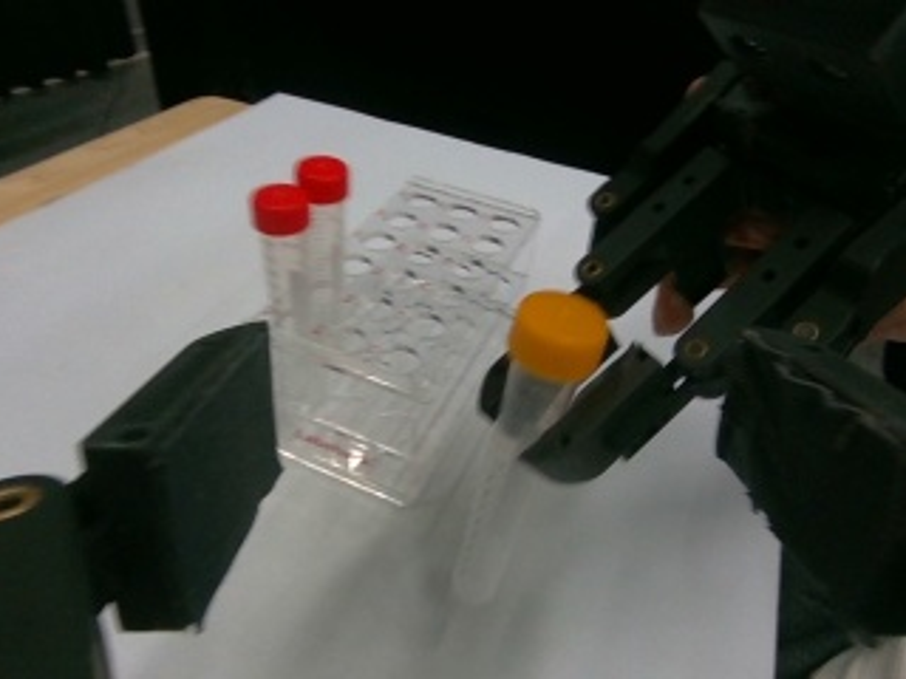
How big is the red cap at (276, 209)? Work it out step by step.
Real size ≈ 1.8 cm
Edges: (253, 209), (307, 209)
Apparent size = 307 - 253 = 54 px
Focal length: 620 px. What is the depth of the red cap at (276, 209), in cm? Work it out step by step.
Depth = focal length * real size / apparent size = 620 * 1.8 / 54 = 20.7 cm
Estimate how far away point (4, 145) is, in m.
1.802
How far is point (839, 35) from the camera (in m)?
0.122
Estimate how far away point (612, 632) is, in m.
0.234
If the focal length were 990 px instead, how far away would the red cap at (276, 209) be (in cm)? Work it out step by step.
Depth = focal length * real size / apparent size = 990 * 1.8 / 54 = 33.0 cm
